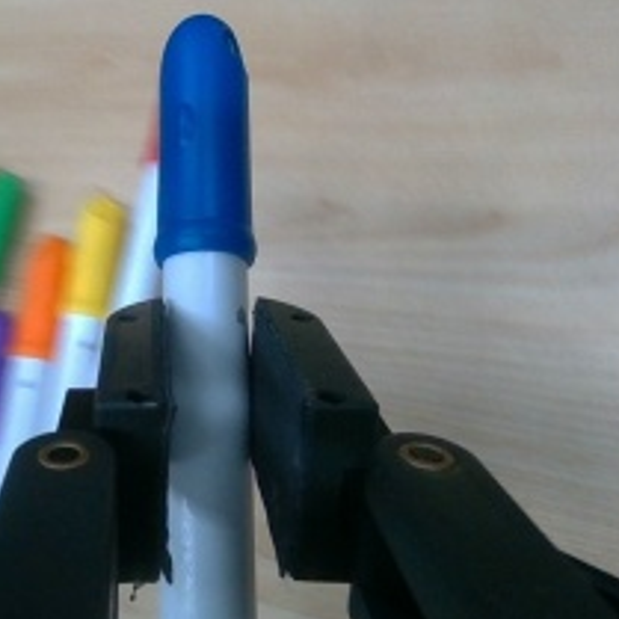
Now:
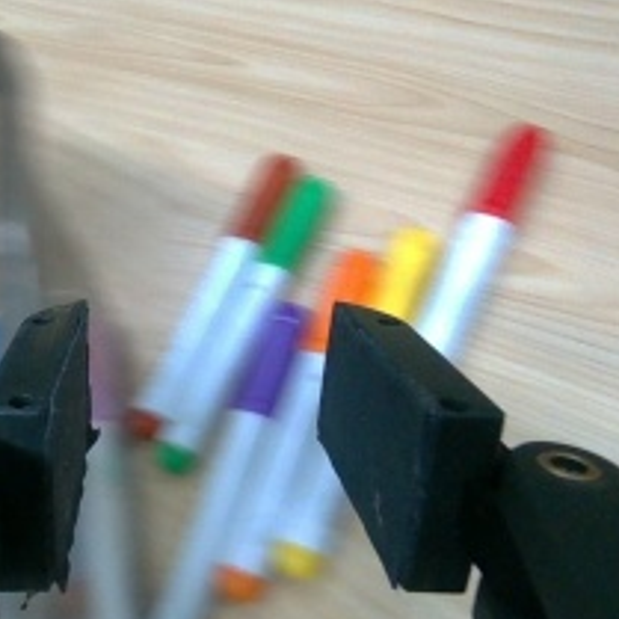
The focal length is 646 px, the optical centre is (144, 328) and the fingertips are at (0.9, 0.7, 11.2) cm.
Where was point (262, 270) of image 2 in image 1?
out of view
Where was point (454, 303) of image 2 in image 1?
[142, 266]
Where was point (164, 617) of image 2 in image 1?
out of view
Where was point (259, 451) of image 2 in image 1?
out of view
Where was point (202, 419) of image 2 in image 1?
out of view
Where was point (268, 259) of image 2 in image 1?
out of view
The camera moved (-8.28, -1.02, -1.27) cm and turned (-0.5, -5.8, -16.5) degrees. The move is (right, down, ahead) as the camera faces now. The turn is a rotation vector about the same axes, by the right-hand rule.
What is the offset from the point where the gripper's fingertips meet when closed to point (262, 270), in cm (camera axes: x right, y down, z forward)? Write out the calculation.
In image 1: out of view, so can't triangulate
Estimated depth ≈ 25.5 cm
Right of the camera = (x - centre x) × depth / focal length = (262 - 144) × 25.5 / 646 = 4.7 cm
Down from the camera = (y - centre y) × depth / focal length = (270 - 328) × 25.5 / 646 = -2.3 cm
Offset = (right, down, depth) - fingertips = (4.7, -2.3, 25.5) - (0.9, 0.7, 11.2) = (3.8, -3.0, 14.3) cm
Is that point where the fingertips would close? no
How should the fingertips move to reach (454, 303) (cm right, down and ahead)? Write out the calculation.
In image 1: (142, 266)
Lens distortion: small
With the camera's turn undone = (142, 266) rotated by (0.5, 5.8, 16.5) degrees = (225, 271)
Disparity in x = 225 - 454 = -229 px
Pixels from centre = 225 - 144 = 81 px
Depth = (focal length × move right - pixels from centre × move ahead) / disparity = (646 × (-8.28) - 81 × (-1.27)) / (-229) = (-5348.88 - (-102.87)) / (-229) = -5246.01 / (-229) = 22.9 cm
Right of the camera = (x - centre x) × depth / focal length = (454 - 144) × 22.9 / 646 = 11.0 cm
Down from the camera = (y - centre y) × depth / focal length = (303 - 328) × 22.9 / 646 = -0.9 cm
Offset = (right, down, depth) - fingertips = (11.0, -0.9, 22.9) - (0.9, 0.7, 11.2) = (10.1, -1.6, 11.7) cm
Is that point where the fingertips would close? no
